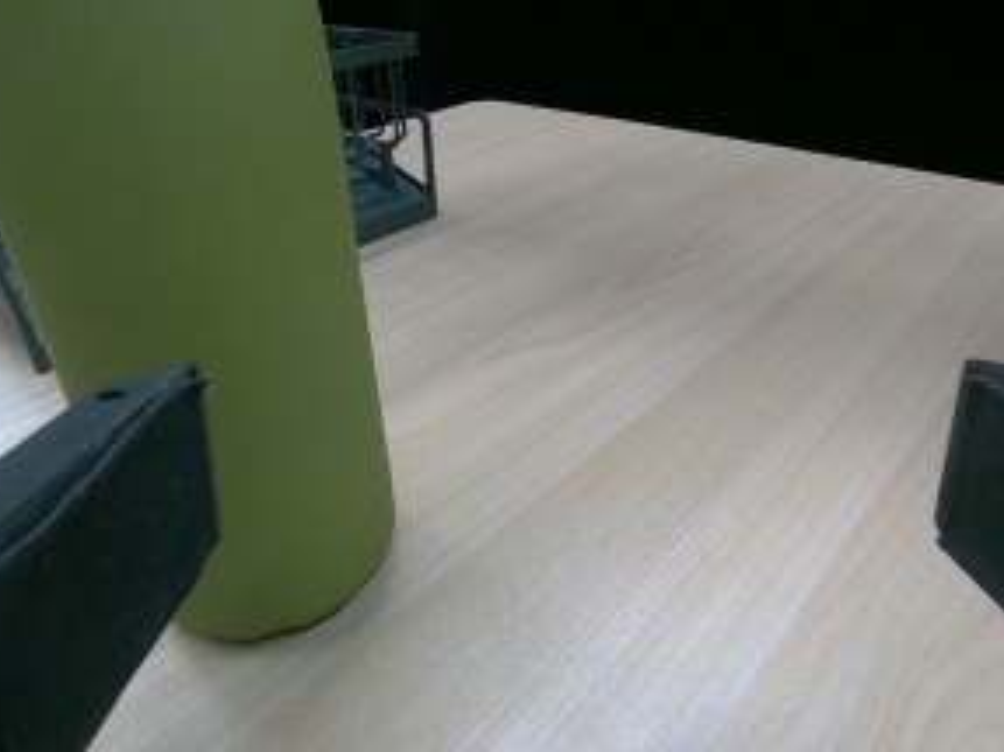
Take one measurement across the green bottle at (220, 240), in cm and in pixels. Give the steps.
Actual span ≈ 6.5 cm
Edges: (25, 290), (347, 209)
Span in pixels = √((347 - 25)² + (290 - 209)²) = 332 px
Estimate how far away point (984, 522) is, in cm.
8.7
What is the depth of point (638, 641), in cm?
18.6
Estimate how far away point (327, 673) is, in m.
0.181
